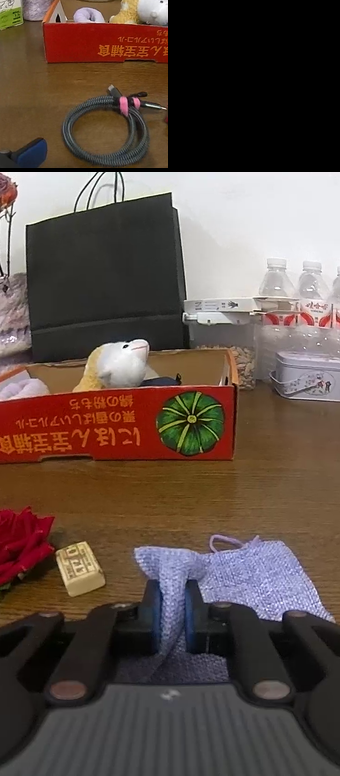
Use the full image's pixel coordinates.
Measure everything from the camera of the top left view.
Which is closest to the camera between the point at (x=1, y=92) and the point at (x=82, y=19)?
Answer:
the point at (x=1, y=92)
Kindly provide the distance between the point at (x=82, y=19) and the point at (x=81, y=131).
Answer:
approx. 8.1 inches
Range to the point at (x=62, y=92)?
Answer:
approx. 10.5 inches
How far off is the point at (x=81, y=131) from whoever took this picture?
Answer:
approx. 8.3 inches
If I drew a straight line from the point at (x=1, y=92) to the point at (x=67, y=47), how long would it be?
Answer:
approx. 4.8 inches
